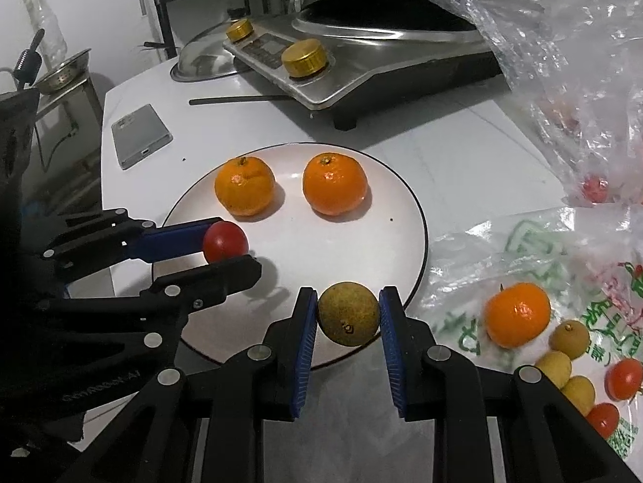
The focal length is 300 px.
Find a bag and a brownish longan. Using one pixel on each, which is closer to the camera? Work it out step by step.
Bag: at (598, 268), depth ≈ 14.8 cm
Brownish longan: at (349, 320), depth ≈ 10.8 cm
Compare the depths: 10.8 < 14.8
Closer: brownish longan
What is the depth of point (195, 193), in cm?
21.1
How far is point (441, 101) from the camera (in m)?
0.349
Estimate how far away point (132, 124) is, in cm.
35.4
